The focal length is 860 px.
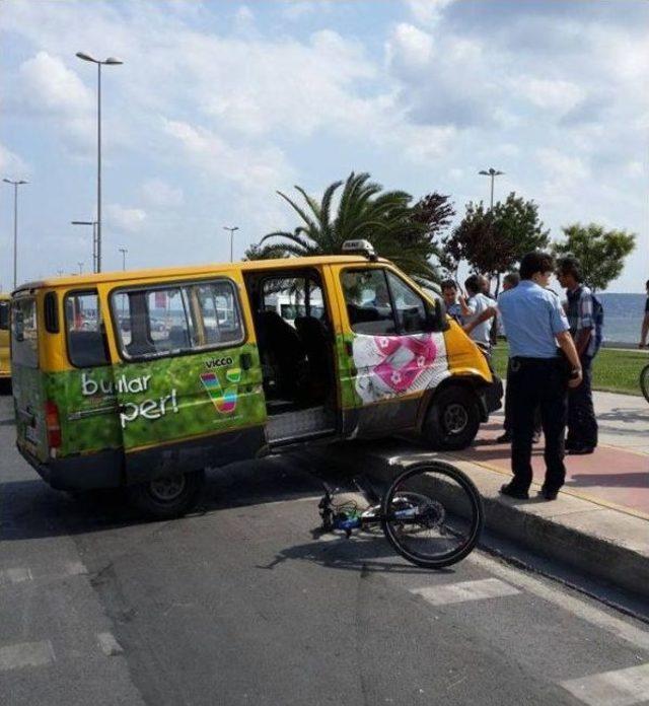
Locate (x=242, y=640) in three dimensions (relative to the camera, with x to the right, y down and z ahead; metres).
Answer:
(-0.42, 1.47, 4.37)

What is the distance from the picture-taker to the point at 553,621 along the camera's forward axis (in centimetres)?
464

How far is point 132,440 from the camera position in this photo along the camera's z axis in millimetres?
6543

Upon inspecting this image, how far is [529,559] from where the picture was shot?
5730 mm

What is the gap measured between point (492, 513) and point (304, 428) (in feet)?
6.40

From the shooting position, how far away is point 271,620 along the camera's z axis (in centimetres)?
466

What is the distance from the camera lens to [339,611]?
15.7 feet

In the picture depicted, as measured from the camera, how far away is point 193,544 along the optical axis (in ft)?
20.4

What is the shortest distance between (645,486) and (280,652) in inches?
150

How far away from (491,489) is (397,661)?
2822mm

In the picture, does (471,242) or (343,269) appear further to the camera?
(471,242)

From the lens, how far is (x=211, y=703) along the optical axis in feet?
12.1

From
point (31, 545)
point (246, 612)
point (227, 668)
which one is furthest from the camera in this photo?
point (31, 545)

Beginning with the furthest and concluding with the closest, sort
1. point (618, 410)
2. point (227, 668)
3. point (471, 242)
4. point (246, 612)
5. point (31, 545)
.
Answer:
point (471, 242), point (618, 410), point (31, 545), point (246, 612), point (227, 668)

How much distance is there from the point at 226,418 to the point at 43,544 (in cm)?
167

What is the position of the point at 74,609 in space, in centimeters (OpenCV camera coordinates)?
(-143, 146, 489)

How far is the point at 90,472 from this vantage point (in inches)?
254

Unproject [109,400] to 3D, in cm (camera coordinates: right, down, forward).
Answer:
(-163, 36, 647)

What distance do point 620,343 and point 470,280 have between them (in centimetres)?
2983

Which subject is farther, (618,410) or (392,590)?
(618,410)

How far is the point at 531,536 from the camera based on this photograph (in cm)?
592

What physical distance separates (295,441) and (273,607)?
8.73ft

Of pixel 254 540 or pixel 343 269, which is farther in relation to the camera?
pixel 343 269
